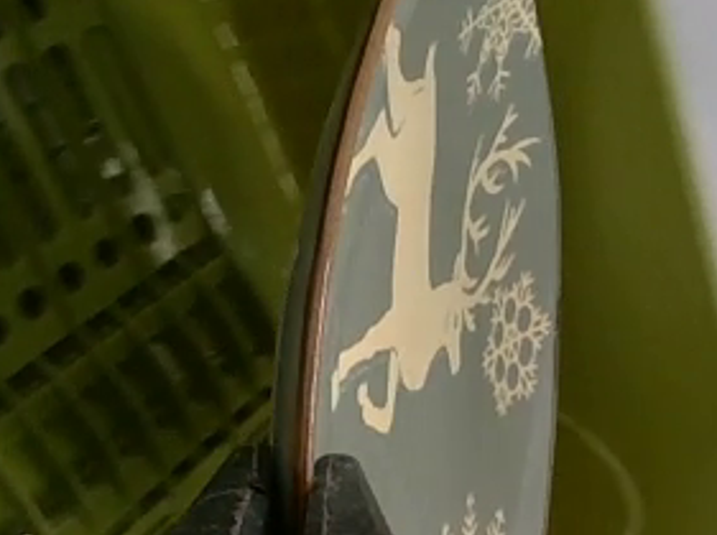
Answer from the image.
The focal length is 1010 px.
If I'm looking through this camera, how far away is the spot at pixel 289,454? Report lengths in m. Answer: 0.132m
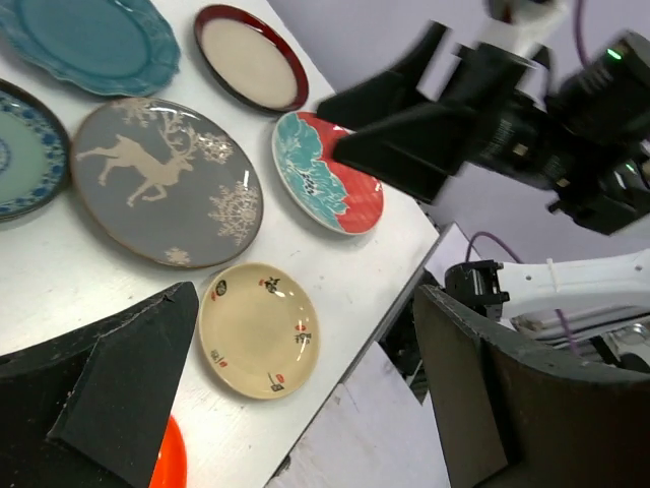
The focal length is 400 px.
If I'm looking through this camera, how far away is the spot at pixel 146,31? Report lengths in m. Answer: 0.510m
